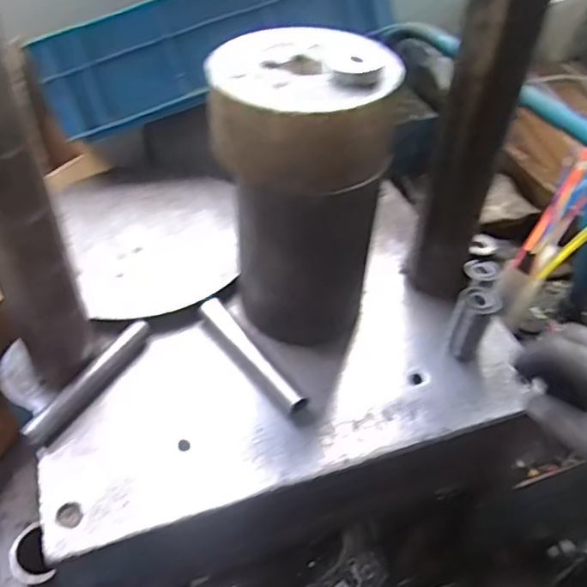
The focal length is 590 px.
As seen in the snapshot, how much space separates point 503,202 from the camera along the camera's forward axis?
839 mm

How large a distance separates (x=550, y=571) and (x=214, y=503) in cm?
65.1

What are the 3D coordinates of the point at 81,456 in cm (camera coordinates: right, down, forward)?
(-18.0, 13.7, 49.5)

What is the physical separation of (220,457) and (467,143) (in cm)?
35.3

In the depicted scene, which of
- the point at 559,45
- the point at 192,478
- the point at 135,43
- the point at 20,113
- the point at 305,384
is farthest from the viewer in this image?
the point at 559,45

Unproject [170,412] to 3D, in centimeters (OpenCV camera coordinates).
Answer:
(-11.2, 10.8, 53.5)

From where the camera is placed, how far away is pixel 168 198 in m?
0.715

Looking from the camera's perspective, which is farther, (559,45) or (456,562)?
(559,45)

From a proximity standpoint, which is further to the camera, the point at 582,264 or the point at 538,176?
the point at 538,176

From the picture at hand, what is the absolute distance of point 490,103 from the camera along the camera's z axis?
497 millimetres

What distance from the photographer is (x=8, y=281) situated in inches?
18.08

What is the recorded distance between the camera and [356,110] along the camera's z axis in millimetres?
410

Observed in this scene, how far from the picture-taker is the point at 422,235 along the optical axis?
61.7 centimetres

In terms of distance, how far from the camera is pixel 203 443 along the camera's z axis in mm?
507

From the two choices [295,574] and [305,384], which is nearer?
[305,384]

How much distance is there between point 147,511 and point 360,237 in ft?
0.986

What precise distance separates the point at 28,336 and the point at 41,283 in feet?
0.201

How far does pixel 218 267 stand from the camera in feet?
2.076

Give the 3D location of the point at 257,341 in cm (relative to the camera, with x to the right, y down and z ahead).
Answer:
(-3.4, 4.6, 56.6)

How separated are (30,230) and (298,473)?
285 mm

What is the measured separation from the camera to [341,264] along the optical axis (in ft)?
1.811

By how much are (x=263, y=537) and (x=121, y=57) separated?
60.9cm

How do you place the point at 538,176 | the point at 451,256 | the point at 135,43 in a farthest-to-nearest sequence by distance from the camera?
the point at 538,176
the point at 135,43
the point at 451,256
